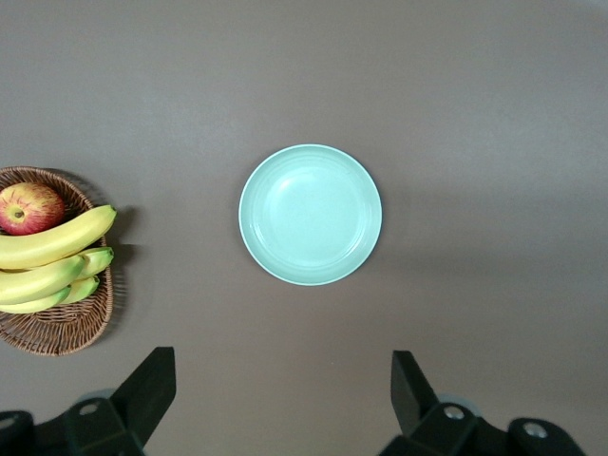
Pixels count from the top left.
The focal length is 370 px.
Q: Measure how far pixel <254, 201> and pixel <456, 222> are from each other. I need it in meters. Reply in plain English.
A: The actual distance between pixel <254, 201> and pixel <456, 222> is close to 0.296 m.
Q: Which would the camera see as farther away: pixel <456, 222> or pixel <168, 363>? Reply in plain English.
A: Comparing how far pixel <456, 222> and pixel <168, 363> are from the camera, the farther is pixel <456, 222>.
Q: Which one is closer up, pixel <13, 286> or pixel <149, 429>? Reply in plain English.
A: Of pixel <13, 286> and pixel <149, 429>, the shallower in depth is pixel <149, 429>.
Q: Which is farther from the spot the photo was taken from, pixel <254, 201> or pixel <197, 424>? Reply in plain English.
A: Comparing how far pixel <254, 201> and pixel <197, 424> are from the camera, the farther is pixel <197, 424>.
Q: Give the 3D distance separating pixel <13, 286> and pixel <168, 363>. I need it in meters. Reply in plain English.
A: The direct distance between pixel <13, 286> and pixel <168, 363> works out to 0.433 m.
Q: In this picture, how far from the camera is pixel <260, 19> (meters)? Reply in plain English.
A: From where the picture was taken, pixel <260, 19> is about 0.490 m away.
